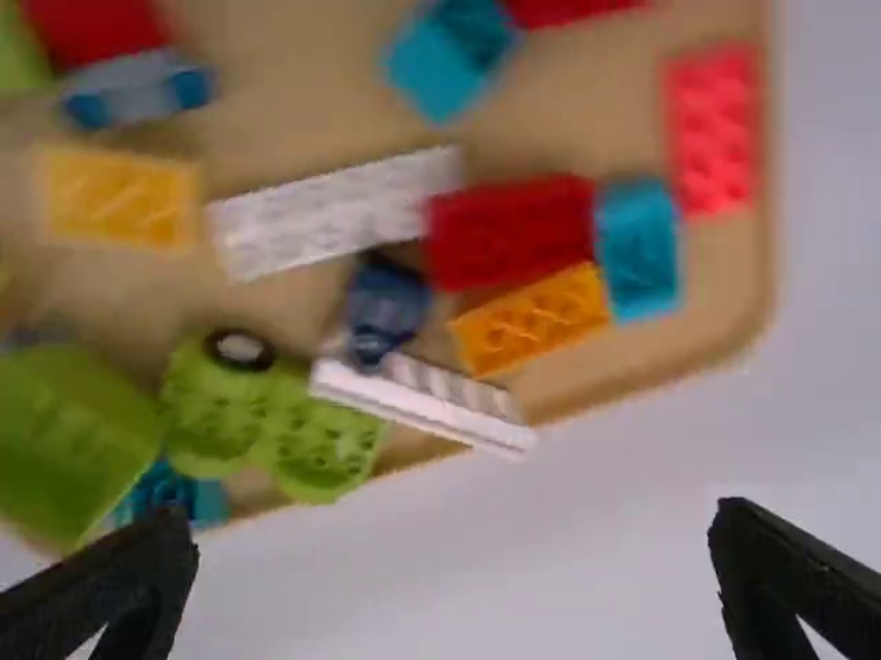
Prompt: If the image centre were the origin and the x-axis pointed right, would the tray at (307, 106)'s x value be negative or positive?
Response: Negative

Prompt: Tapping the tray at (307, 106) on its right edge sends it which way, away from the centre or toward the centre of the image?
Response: Away from the centre

